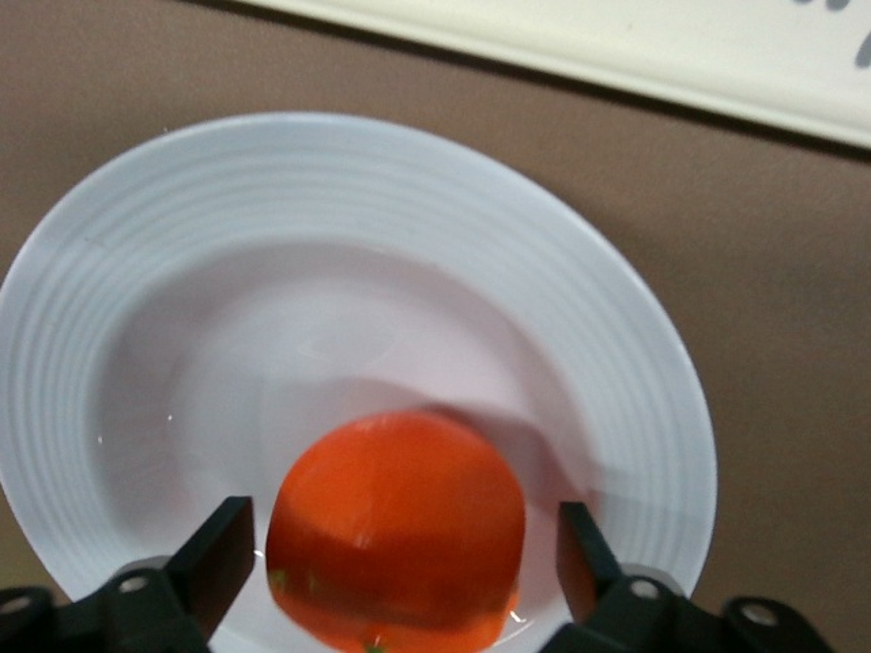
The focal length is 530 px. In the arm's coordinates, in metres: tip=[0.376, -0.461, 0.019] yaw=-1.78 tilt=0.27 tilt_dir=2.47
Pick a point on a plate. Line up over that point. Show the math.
Plate: pixel (340, 204)
Spot straight below the gripper: (406, 531)
Gap right in the image ≈ -0.011 m
Gap up in the image ≈ 0.100 m
Image right, in the arm's axes = (cos(yaw), sin(yaw)) = (cos(-1.78), sin(-1.78)) = (-0.208, -0.978)
Image up, in the arm's axes = (-sin(yaw), cos(yaw)) = (0.978, -0.208)
Move = gap right × image right + gap up × image up = -0.011 × (-0.208, -0.978) + 0.100 × (0.978, -0.208) = (0.100, -0.010) m
Target = tip + move = (0.376, -0.461) + (0.100, -0.010) = (0.476, -0.471) m
Length of the move = √(0.100² + (-0.010)²) = 0.100 m
Lined up before moving (within 0.02 m)? 0.100 ≥ 0.02, so no
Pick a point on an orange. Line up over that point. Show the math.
Orange: pixel (396, 524)
Spot straight below the gripper: (406, 531)
Gap right in the image ≈ 0.004 m
Gap up in the image ≈ 0.025 m
Image right, in the arm's axes = (cos(yaw), sin(yaw)) = (cos(-1.78), sin(-1.78)) = (-0.208, -0.978)
Image up, in the arm's axes = (-sin(yaw), cos(yaw)) = (0.978, -0.208)
Move = gap right × image right + gap up × image up = 0.004 × (-0.208, -0.978) + 0.025 × (0.978, -0.208) = (0.024, -0.009) m
Target = tip + move = (0.376, -0.461) + (0.024, -0.009) = (0.400, -0.470) m
Length of the move = √(0.024² + (-0.009)²) = 0.026 m
Lined up before moving (within 0.02 m)? 0.026 ≥ 0.02, so no
